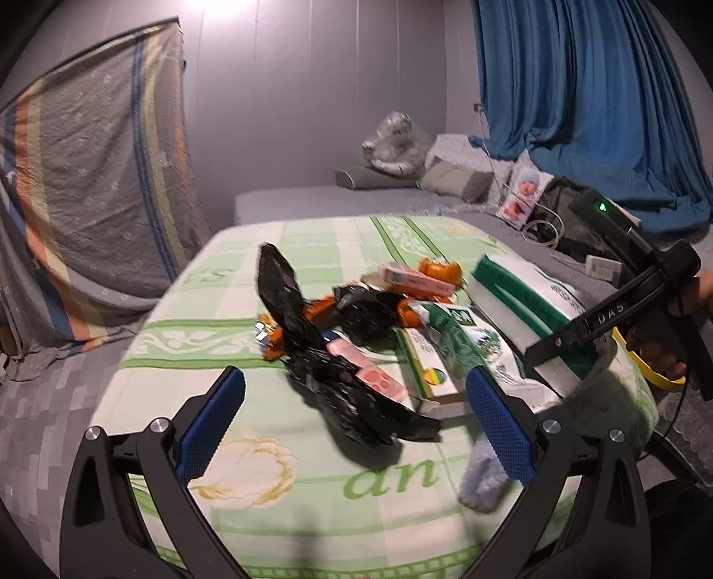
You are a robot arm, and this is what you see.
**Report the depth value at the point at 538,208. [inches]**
44.0in.

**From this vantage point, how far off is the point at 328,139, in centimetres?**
186.4cm.

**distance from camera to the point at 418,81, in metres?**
1.913m.

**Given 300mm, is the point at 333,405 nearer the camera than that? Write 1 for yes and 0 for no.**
1

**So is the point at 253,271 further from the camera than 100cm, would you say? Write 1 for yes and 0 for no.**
0

